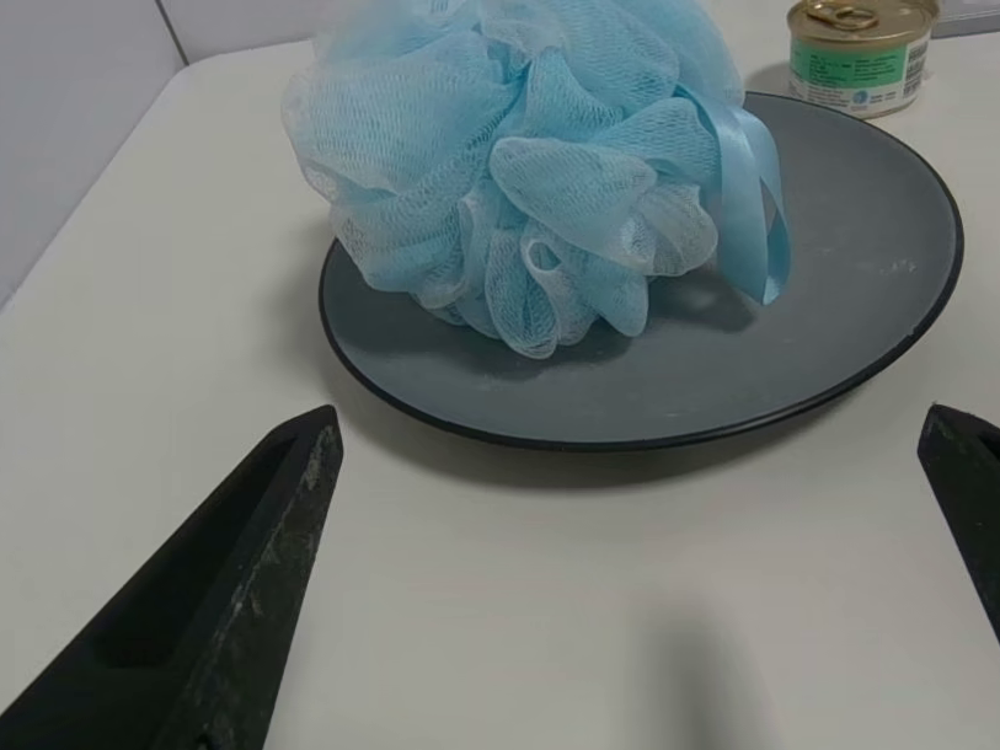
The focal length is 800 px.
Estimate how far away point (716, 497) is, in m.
0.23
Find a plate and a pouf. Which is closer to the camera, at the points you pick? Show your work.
Plate: pixel (838, 283), depth ≈ 26.8 cm
Pouf: pixel (530, 172), depth ≈ 21.0 cm
Compare the depths: 21.0 < 26.8
Closer: pouf
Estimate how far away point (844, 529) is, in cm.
21.4
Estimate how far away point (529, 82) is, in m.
0.20
